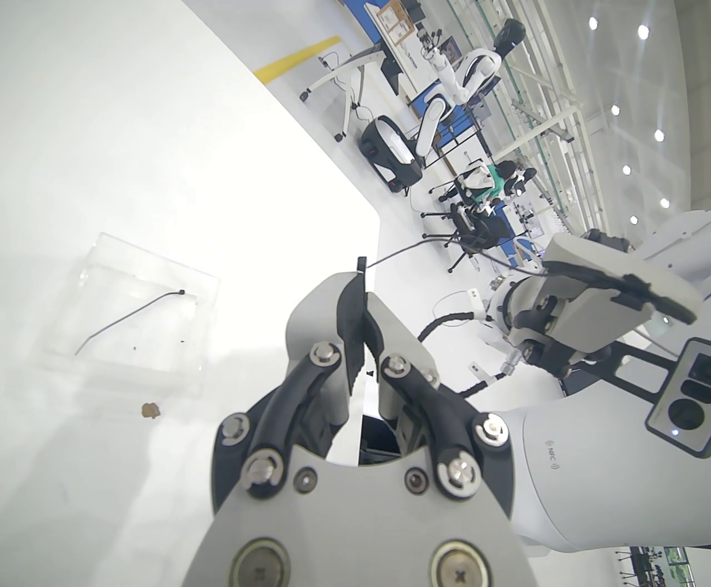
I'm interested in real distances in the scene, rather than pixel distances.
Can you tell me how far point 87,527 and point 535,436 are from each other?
51.9cm

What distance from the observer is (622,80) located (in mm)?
3599

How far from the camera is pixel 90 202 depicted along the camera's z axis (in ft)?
0.723

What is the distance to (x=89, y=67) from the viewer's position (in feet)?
0.831

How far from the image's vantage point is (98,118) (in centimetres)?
24.8

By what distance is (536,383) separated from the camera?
3.916 metres

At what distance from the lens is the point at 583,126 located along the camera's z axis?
15.221 feet

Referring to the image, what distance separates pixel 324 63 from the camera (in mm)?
2829

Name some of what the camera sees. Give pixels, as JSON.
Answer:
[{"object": "zip tie", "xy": [412, 248]}]

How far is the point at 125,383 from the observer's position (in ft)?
0.644

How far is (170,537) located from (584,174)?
23.088ft

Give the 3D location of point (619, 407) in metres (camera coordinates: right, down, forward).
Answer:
(0.349, 0.155, 0.335)

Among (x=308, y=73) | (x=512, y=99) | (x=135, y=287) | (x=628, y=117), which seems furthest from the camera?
(x=512, y=99)

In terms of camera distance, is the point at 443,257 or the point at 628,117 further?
the point at 628,117

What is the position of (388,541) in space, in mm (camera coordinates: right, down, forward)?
(5, 47, 48)

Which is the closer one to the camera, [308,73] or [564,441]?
[564,441]

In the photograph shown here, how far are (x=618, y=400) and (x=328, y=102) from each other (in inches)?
121.07

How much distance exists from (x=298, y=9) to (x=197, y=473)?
14.726 ft
